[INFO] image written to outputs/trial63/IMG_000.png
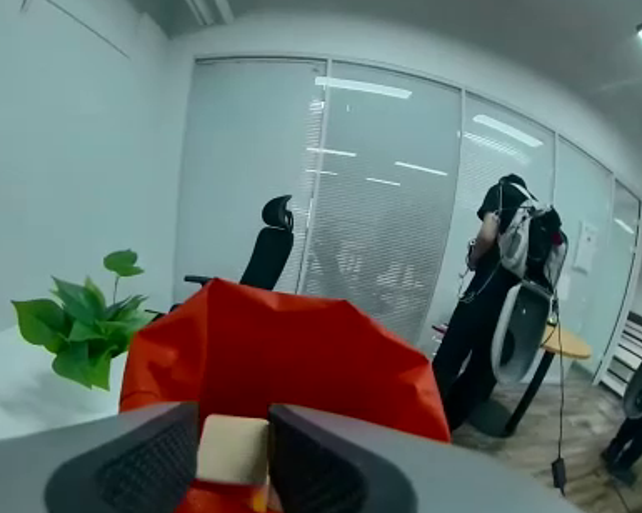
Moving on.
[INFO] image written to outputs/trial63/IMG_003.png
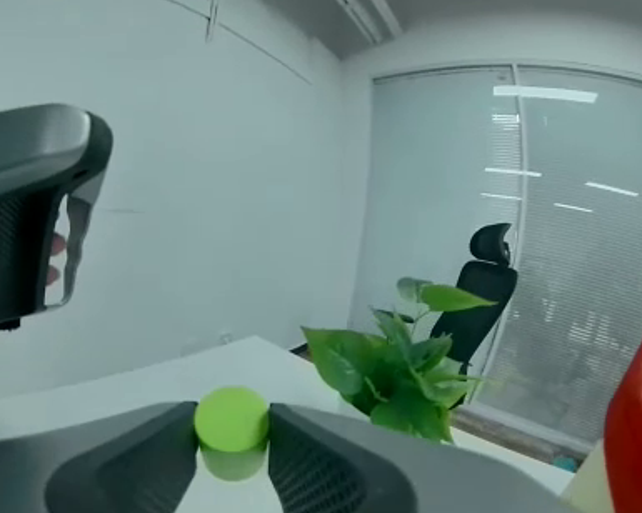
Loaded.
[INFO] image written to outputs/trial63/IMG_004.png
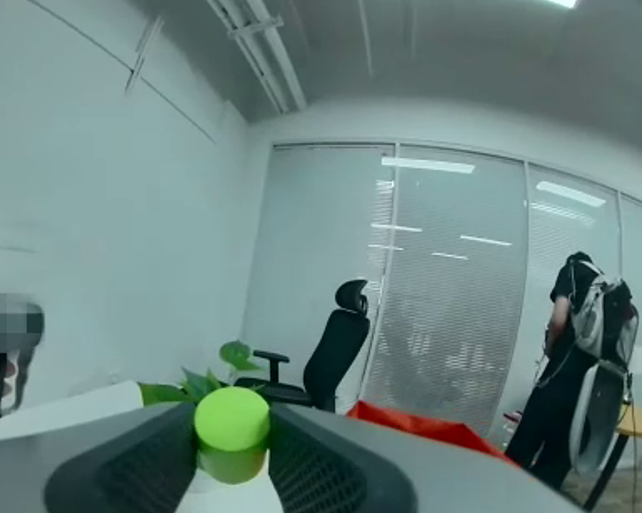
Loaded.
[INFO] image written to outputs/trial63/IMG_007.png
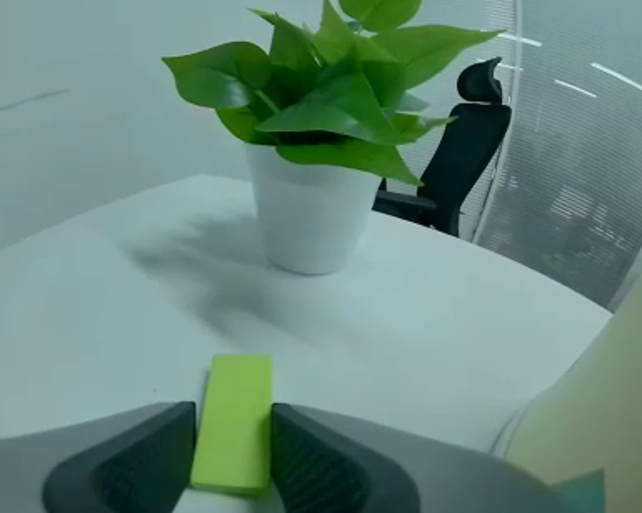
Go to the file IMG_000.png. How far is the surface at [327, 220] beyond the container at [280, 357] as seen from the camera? 1.78 m
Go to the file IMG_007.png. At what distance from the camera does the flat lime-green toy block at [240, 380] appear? 0.11 m
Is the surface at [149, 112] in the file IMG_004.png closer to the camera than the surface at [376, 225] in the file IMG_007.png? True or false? False
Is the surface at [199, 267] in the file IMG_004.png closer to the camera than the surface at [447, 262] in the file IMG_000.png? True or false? True
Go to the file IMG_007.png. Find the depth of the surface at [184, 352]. 0.12 m
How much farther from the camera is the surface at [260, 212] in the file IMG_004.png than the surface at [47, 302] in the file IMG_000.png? 2.00 m
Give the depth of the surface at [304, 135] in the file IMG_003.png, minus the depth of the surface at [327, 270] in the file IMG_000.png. -0.29 m
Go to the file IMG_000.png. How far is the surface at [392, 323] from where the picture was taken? 2.12 m
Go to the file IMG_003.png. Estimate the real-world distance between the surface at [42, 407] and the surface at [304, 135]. 1.90 m
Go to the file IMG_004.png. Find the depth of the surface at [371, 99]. 2.20 m
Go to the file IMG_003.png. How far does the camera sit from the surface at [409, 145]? 1.89 m
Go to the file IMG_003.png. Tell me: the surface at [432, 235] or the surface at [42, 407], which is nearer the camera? The surface at [42, 407]
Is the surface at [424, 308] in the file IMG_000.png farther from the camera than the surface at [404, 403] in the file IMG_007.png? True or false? True
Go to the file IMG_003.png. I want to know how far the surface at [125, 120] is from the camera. 0.75 m
